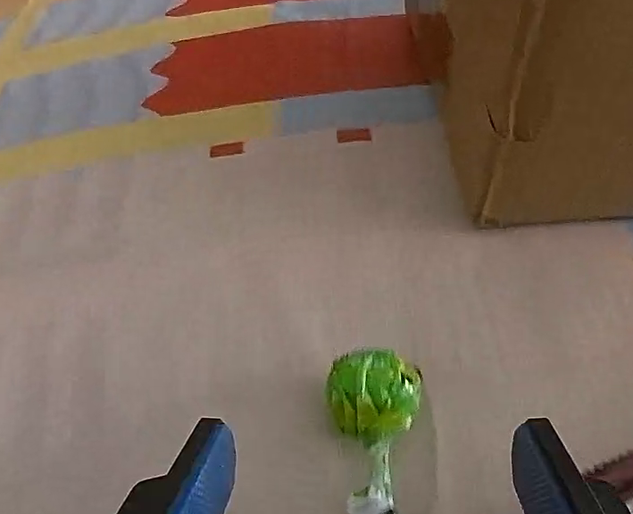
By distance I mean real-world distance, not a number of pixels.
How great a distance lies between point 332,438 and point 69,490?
0.273 ft

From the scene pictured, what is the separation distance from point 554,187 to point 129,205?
15.3 cm

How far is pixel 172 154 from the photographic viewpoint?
21.7cm

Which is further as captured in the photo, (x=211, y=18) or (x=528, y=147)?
(x=211, y=18)

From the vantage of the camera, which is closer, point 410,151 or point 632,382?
point 632,382

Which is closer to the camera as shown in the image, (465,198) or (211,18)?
(465,198)

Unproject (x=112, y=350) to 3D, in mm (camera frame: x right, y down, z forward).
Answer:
(-68, 30, 170)

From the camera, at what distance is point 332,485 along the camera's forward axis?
140mm

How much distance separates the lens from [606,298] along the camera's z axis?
16.4 cm

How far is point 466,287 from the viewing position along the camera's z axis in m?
0.17

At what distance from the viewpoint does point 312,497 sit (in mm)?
139

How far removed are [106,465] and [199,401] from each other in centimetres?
3.6

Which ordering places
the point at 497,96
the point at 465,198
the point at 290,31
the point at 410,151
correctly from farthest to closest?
1. the point at 290,31
2. the point at 410,151
3. the point at 465,198
4. the point at 497,96

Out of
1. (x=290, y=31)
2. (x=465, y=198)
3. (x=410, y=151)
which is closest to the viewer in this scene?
(x=465, y=198)

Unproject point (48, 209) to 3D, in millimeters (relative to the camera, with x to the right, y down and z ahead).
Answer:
(-111, -21, 208)

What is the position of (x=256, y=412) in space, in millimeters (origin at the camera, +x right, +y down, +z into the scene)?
(-18, 45, 154)

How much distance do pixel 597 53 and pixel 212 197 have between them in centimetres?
14.0

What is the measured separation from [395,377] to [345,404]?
0.01 metres

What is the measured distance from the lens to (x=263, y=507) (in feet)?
0.45

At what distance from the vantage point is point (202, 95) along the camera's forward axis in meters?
0.24

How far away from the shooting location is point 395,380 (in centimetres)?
13.2

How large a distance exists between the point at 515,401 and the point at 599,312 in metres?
0.04

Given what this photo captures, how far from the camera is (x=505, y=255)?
0.18 m
